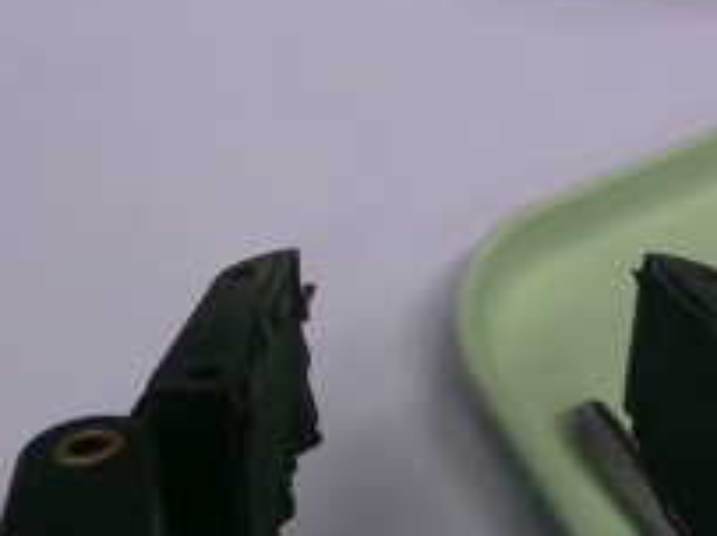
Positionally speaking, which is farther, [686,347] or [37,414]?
[37,414]

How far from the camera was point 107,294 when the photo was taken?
0.18 meters

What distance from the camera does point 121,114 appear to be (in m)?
0.22

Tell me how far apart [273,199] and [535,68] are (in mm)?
86

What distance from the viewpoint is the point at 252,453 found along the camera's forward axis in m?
0.08

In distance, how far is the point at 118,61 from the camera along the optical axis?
23.1 centimetres

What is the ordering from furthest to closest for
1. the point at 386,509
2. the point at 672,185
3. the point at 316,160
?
the point at 316,160, the point at 672,185, the point at 386,509

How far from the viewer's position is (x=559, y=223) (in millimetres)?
171

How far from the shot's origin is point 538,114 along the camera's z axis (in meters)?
0.21

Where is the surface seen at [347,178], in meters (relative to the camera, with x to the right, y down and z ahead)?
(-0.002, -0.023, 0.197)

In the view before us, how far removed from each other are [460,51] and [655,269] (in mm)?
143

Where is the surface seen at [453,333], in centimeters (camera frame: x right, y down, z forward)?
(2.1, 1.4, 16.8)

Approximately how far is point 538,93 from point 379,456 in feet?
0.38

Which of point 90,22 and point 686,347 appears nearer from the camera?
point 686,347

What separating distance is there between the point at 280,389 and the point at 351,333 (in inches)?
3.12

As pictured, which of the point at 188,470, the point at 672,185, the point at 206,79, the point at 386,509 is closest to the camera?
the point at 188,470

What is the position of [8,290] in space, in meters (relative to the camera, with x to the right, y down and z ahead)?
(-0.081, 0.005, 0.182)

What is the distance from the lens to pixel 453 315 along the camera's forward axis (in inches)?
6.69

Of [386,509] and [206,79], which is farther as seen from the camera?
[206,79]

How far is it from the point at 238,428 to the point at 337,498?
0.256 feet

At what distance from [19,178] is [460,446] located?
0.440ft

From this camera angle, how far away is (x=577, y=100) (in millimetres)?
209

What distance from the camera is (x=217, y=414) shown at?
2.90 inches
